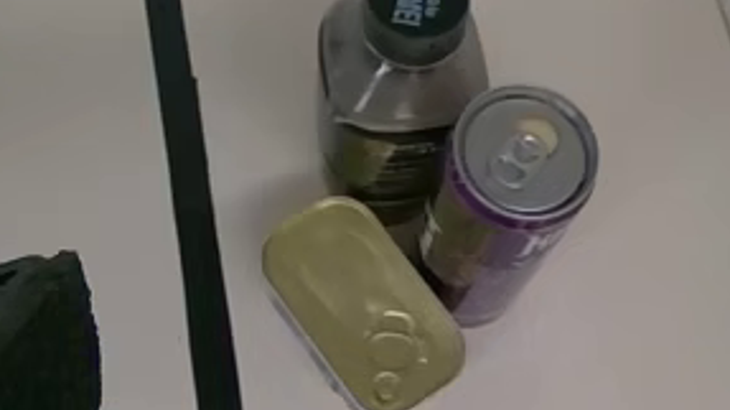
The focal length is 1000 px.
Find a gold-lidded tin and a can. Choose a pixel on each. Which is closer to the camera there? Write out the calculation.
Gold-lidded tin: pixel (385, 339), depth: about 43.7 cm
Can: pixel (520, 169), depth: about 36.3 cm
Compare the depths: 36.3 < 43.7
Closer: can
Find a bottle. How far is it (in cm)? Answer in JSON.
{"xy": [400, 54], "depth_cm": 36.8}
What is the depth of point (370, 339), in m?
0.436
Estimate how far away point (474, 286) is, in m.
0.432
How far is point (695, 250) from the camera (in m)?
0.534
